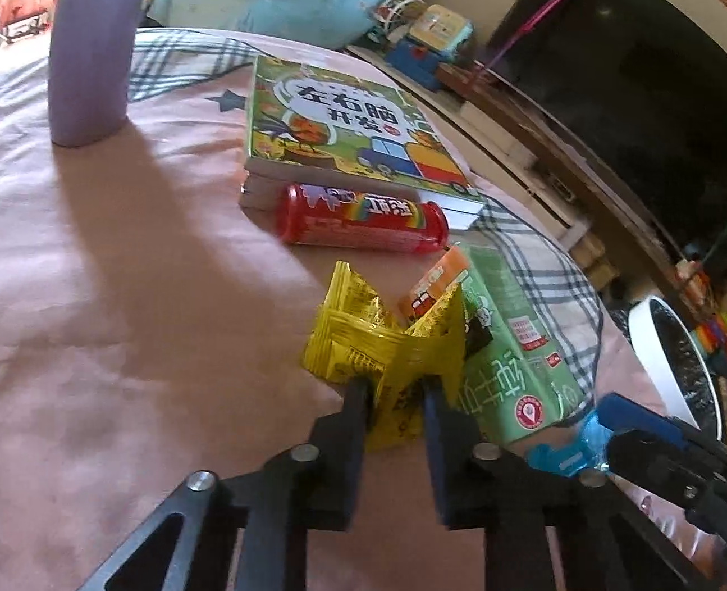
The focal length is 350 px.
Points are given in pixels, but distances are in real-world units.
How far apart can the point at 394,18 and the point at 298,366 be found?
5.137 ft

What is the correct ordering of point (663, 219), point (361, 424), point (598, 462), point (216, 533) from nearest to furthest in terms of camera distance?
point (216, 533)
point (361, 424)
point (598, 462)
point (663, 219)

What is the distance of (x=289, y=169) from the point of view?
0.16 metres

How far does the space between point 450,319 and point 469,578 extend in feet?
0.34

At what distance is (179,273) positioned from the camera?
136mm

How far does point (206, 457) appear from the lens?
3.92 inches

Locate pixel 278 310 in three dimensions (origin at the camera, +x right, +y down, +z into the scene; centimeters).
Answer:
(-3.5, 0.6, 14.5)

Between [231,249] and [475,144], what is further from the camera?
[475,144]

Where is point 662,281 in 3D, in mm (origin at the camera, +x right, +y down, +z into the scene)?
(932, -50, 817)

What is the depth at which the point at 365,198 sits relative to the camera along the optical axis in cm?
16.9

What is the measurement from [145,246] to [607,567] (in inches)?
7.31

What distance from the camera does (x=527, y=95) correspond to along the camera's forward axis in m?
1.06

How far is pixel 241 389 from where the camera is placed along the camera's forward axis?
119 millimetres

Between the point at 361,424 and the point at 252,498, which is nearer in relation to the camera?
the point at 252,498

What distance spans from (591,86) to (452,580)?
137.7 centimetres

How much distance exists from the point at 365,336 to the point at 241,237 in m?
0.09

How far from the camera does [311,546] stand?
0.09 meters

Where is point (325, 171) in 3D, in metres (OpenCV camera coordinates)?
(-0.019, -0.062, 0.169)

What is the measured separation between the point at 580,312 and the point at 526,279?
0.191 ft

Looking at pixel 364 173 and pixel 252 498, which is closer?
pixel 252 498

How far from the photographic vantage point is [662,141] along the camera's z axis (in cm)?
79.6

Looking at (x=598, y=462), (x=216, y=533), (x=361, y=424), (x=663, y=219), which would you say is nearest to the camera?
(x=216, y=533)

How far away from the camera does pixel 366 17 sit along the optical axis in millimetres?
1119
